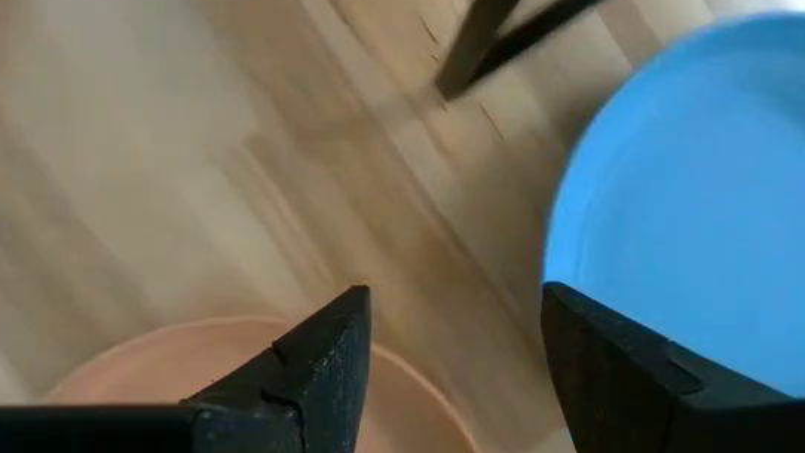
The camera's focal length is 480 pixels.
the blue plate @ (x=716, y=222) offset left or right of the jaws: right 119 millimetres
the blue plate along-axis offset from the jaw tips: 97 millimetres
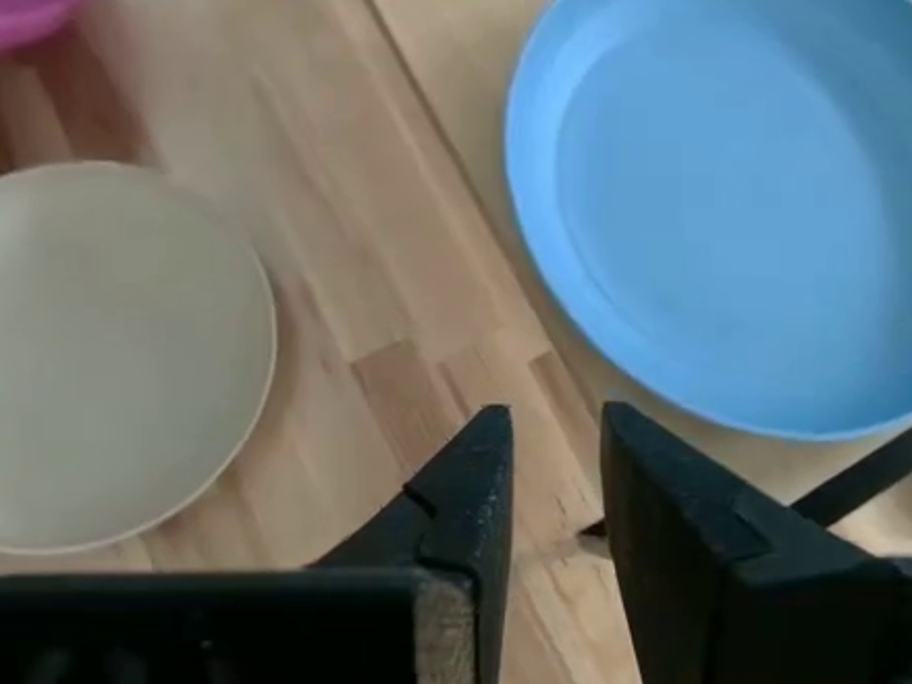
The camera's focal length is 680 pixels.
the matte cream plate @ (x=59, y=350) offset left or right of the jaws: left 246 millimetres
the blue plate @ (x=765, y=167) along-axis offset from the jaw tips: 162 millimetres
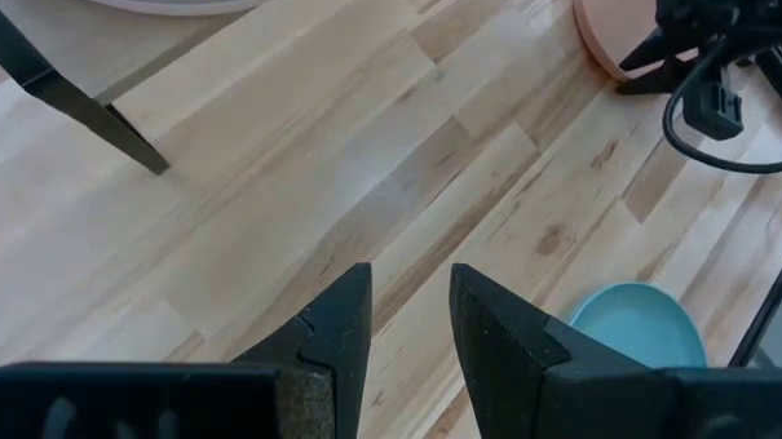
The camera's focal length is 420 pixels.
the blue plate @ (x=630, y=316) offset left or right of the jaws: right 242 millimetres
the blue plate along-axis offset from the jaw tips: 261 millimetres
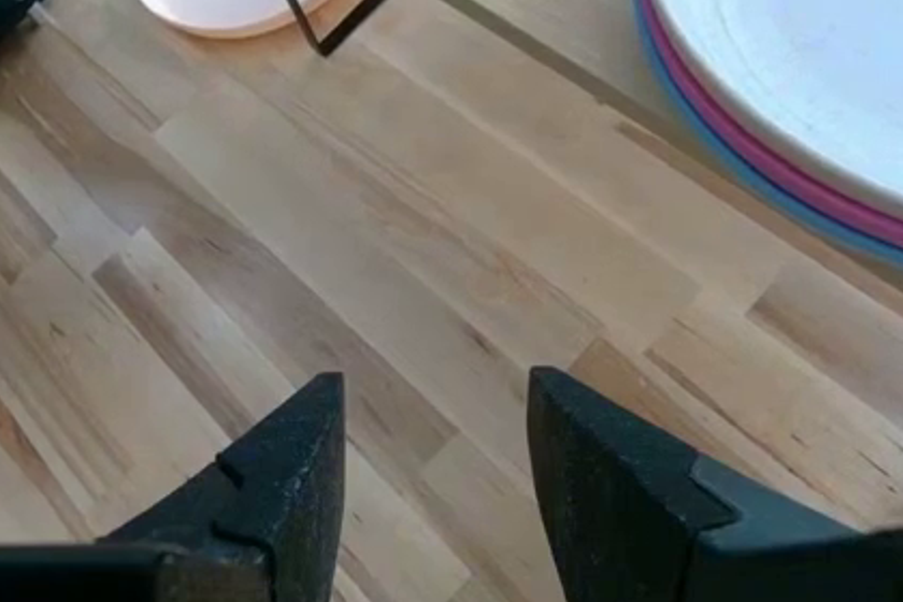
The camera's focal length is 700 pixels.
the matte cream plate @ (x=854, y=1) offset left or right of the jaws: right 124 millimetres
the matte cream plate @ (x=854, y=1) along-axis offset from the jaw tips: 113 millimetres
